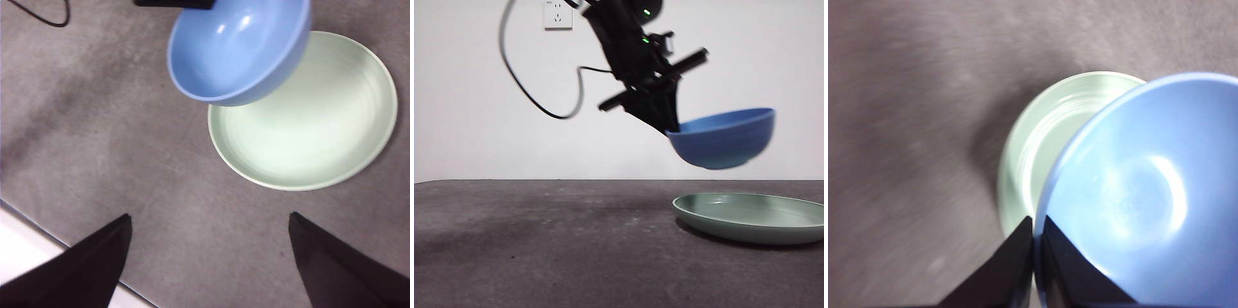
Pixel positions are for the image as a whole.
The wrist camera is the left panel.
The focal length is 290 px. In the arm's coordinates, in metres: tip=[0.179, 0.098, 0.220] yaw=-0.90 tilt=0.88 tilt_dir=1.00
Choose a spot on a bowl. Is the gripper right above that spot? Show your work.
Bowl: at (234, 48)
Going straight down, the gripper lands at: (280, 263)
Offset right in the picture ~ -0.014 m
Offset up in the picture ~ 0.203 m
Picture right, in the arm's axes = (cos(yaw), sin(yaw)) = (cos(-0.90), sin(-0.90)) = (0.622, -0.783)
Picture up, in the arm's axes = (-sin(yaw), cos(yaw)) = (0.783, 0.622)
Move = offset right * picture right + offset up * picture up = -0.014 * (0.622, -0.783) + 0.203 * (0.783, 0.622) = (0.150, 0.137) m
New position = tip + move = (0.179, 0.098) + (0.150, 0.137) = (0.329, 0.235) m
Distance to move = sqrt(0.150**2 + 0.137**2) = 0.203 m
Lined up (within 0.02 m)? 0.203 >= 0.02, so no
